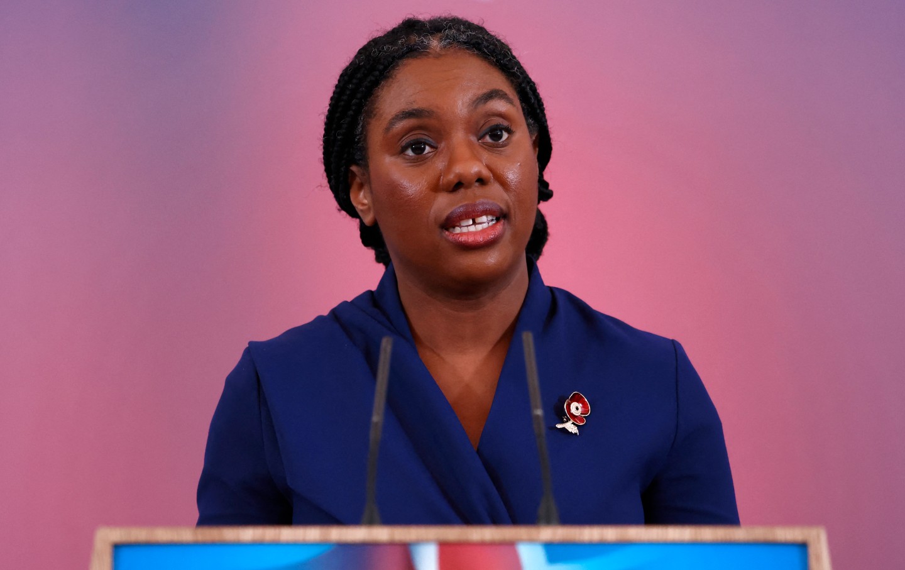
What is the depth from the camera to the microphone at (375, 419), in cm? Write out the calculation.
Opposite edges: (384, 337), (371, 525)
Physical size across the line of sight ≈ 13.1 cm
Size in pixels = √((384 − 371)² + (525 − 337)²) = 188 px
Focal length ≈ 7640 px
Depth = focal length × physical size / size in pixels = 7640 × 13.1 / 188 = 532.4 cm
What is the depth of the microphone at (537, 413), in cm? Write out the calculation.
Opposite edges: (532, 334), (546, 525)
Physical size across the line of sight ≈ 13.3 cm
Size in pixels = √((546 − 532)² + (525 − 334)²) = 192 px
Depth = focal length × physical size / size in pixels = 7640 × 13.3 / 192 = 529.2 cm
